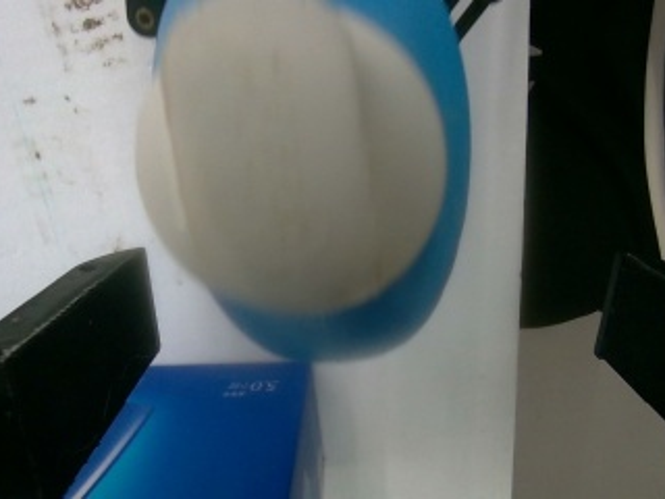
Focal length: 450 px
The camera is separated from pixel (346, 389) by 32.0 centimeters.
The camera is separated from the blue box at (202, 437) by 24.4 centimeters.
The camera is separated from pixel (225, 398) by 27.7 centimeters.
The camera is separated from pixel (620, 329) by 8.7 centimeters.
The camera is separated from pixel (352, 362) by 31.3 centimeters.
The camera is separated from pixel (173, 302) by 30.3 centimeters.
